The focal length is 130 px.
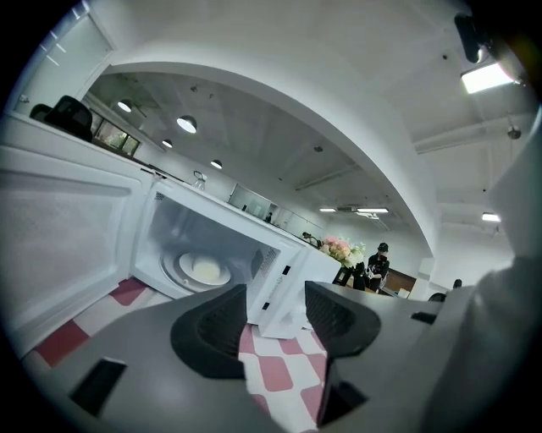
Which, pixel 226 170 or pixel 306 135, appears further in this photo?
pixel 226 170

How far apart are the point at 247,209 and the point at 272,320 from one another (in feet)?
16.368

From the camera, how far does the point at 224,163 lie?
15.844 feet

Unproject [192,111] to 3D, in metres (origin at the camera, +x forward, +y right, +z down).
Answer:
(2.746, -2.368, -3.213)

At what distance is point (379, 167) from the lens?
3.973 ft

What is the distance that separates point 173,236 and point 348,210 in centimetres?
504.9

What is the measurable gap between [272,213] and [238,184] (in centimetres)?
176.9

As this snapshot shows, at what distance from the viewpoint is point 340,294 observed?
2.43 inches

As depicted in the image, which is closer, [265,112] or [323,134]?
[323,134]

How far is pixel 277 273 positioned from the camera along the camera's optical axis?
10.43 inches

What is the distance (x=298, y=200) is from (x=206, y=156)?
4.193m

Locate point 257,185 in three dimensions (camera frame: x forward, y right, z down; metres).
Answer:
(5.045, -0.590, -1.354)

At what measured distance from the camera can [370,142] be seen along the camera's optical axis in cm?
116.3

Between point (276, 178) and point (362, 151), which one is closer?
point (362, 151)

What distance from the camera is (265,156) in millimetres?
4116

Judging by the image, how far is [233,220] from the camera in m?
0.234

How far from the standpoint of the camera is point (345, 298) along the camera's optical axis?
0.183 ft
